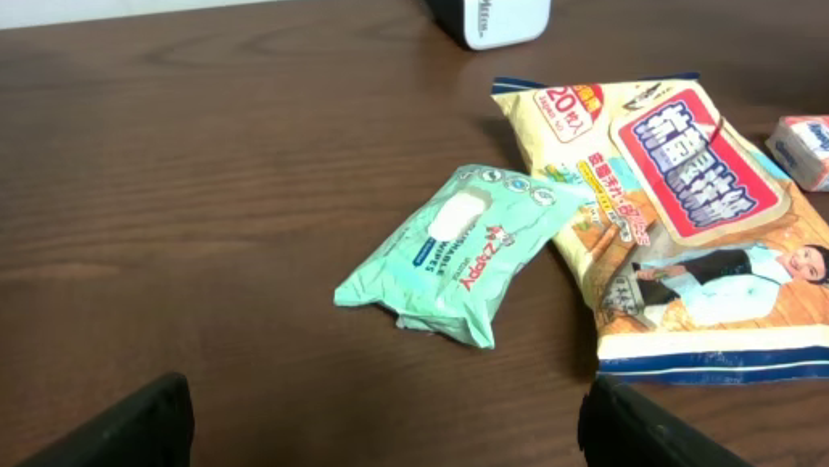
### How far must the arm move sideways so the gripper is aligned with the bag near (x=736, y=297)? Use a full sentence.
Laterally, the bag near (x=736, y=297) lies away from the gripper tips by 142 mm to the right.

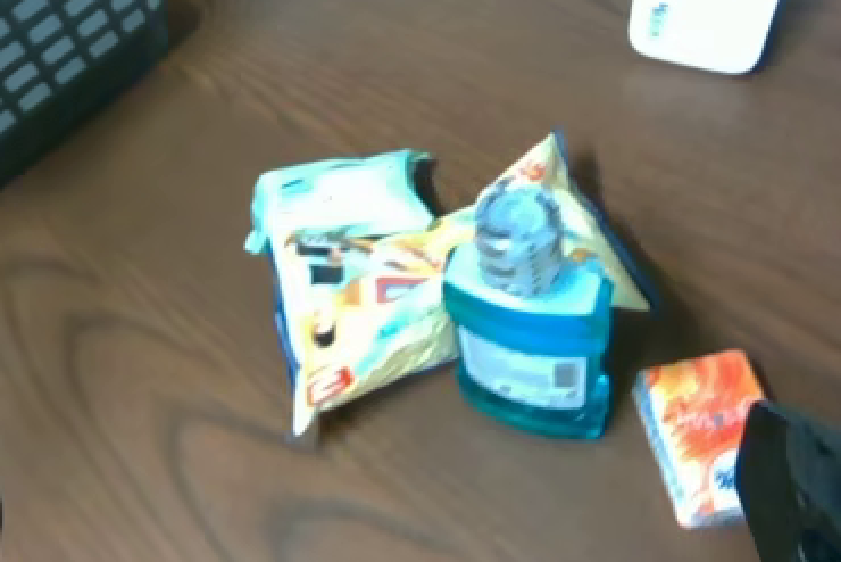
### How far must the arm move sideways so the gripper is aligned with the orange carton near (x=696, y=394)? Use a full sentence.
Laterally, the orange carton near (x=696, y=394) lies away from the gripper tips by 167 mm to the right.

